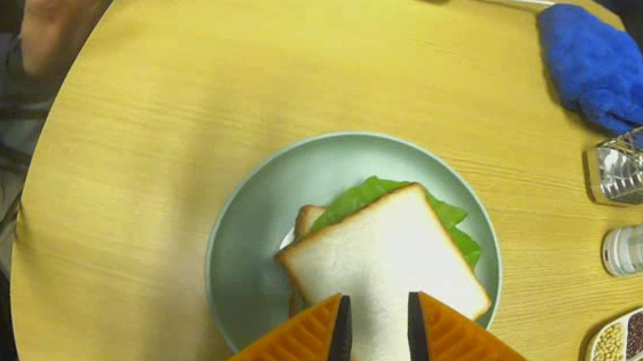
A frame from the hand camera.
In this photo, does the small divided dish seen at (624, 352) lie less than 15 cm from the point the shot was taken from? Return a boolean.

false

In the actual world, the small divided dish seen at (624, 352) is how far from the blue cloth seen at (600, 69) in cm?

about 35.9 cm

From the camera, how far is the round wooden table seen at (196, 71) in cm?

about 27.6 cm

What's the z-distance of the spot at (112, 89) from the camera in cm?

about 25.8 cm

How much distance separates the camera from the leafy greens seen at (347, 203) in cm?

about 24.2 cm

